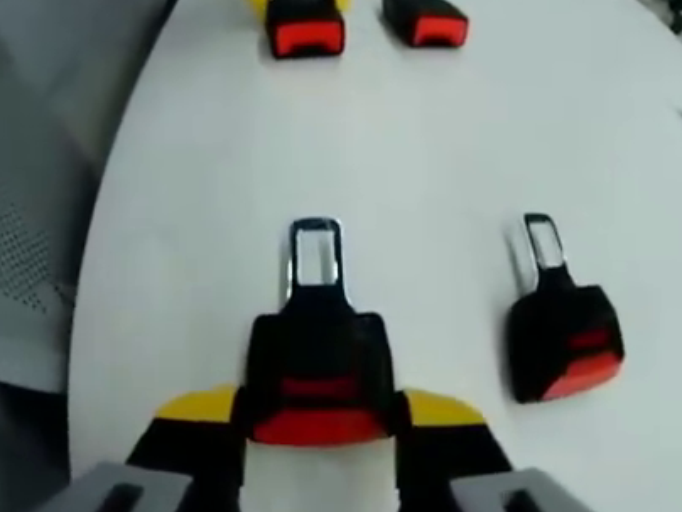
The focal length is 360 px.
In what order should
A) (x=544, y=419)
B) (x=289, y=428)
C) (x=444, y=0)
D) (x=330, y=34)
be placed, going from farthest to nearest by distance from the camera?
(x=444, y=0) > (x=330, y=34) > (x=544, y=419) > (x=289, y=428)

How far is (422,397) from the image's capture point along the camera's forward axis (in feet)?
0.33

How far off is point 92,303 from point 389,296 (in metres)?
0.14

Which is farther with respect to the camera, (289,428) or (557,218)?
(557,218)

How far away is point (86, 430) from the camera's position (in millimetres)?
111

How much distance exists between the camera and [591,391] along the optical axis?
0.444ft

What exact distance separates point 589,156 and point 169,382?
28.5cm

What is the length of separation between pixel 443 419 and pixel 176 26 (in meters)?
0.33

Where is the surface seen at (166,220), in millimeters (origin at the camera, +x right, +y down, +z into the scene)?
(-84, -17, 157)

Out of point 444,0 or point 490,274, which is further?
point 444,0

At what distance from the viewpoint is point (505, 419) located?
5.11 inches

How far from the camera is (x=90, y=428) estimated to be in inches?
4.41

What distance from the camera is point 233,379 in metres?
0.13

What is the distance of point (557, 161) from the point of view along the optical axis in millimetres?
195

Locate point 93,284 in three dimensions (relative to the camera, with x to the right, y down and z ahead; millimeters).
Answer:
(-116, 15, 139)

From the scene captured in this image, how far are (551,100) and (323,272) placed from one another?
8.91 inches

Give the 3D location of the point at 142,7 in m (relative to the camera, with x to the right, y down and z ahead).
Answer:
(-0.179, -0.231, 0.234)

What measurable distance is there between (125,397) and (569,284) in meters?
0.20

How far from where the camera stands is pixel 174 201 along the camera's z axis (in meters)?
0.16

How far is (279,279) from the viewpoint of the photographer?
0.15 m

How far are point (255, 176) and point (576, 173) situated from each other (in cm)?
20.0

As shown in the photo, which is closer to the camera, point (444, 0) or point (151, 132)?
point (151, 132)

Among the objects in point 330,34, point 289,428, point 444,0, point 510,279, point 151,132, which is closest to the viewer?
point 289,428
